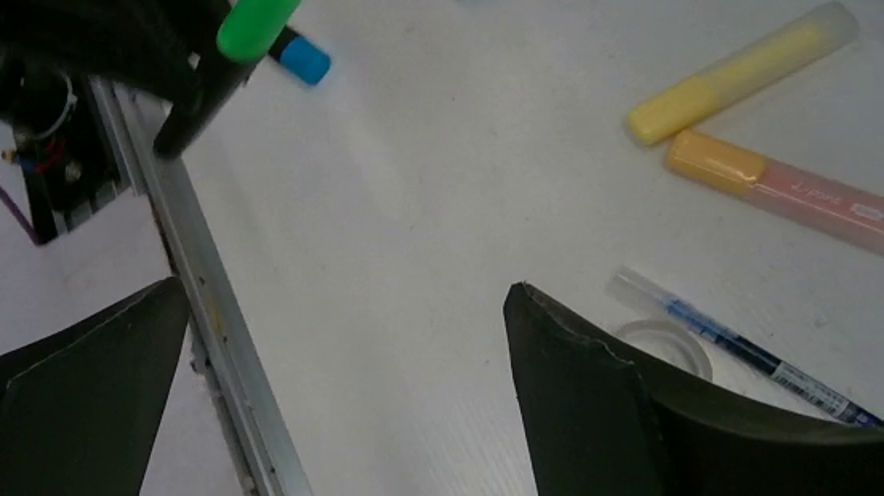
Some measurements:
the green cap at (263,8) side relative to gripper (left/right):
Left
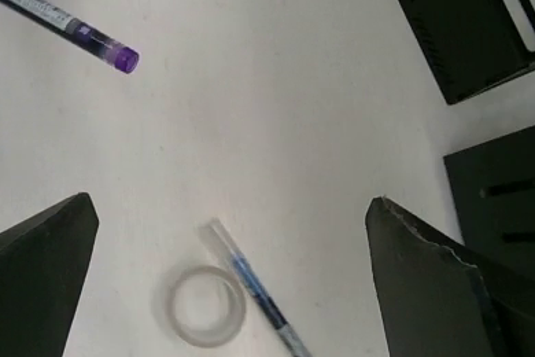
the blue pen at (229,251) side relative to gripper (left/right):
Left
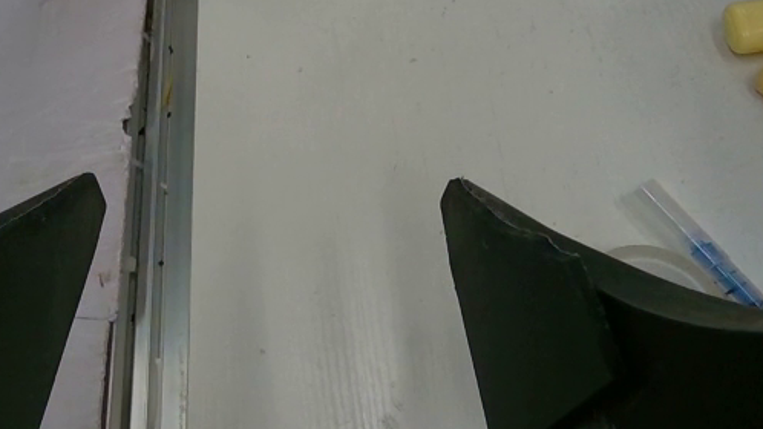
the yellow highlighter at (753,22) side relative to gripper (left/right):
Right
